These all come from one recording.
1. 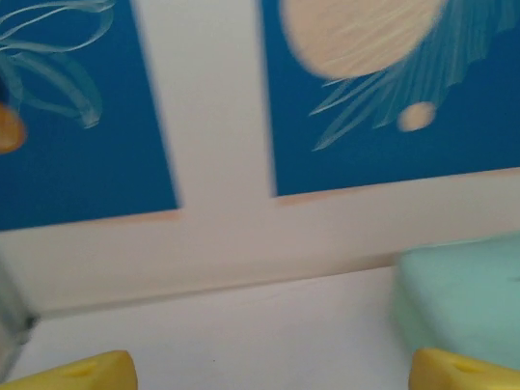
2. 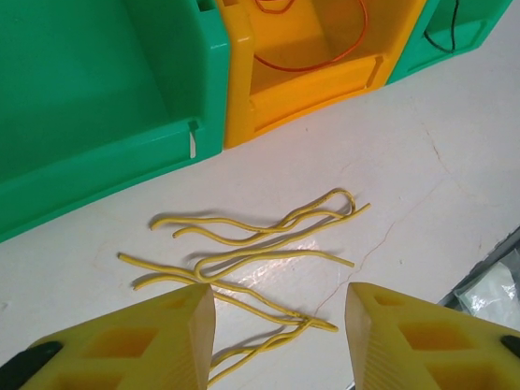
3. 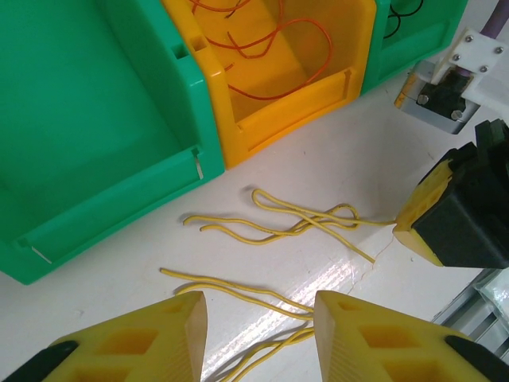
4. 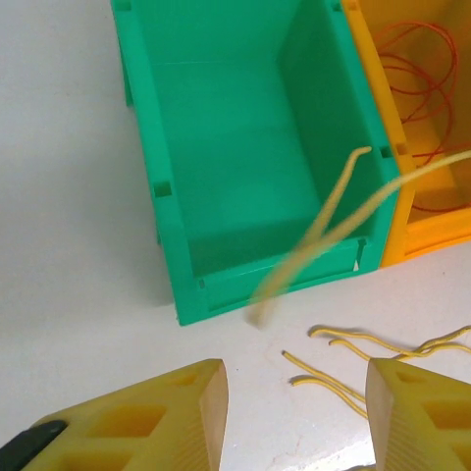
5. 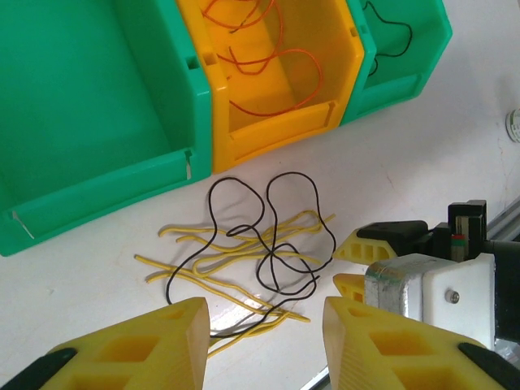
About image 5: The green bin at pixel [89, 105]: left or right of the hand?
left

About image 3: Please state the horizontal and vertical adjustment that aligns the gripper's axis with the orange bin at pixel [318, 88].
Roughly 38 mm right and 44 mm up.

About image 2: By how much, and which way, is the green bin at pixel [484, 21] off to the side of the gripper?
Estimate: 154 mm right.

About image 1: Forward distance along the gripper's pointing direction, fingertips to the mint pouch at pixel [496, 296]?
It's 240 mm.

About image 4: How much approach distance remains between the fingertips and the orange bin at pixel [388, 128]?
About 137 mm.

